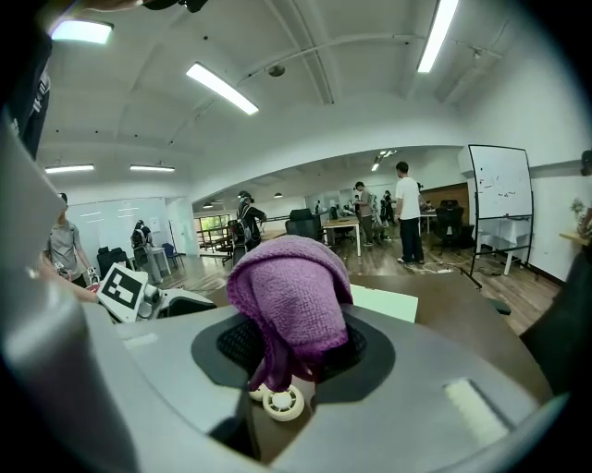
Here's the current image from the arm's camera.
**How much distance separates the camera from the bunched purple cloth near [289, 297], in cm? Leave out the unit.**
6.8

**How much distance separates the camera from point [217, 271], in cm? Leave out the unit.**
321.5

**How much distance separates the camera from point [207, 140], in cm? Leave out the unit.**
342.8

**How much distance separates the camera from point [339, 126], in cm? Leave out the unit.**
249.4

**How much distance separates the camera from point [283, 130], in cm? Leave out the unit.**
295.4

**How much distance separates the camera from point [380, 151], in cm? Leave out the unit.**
238.4

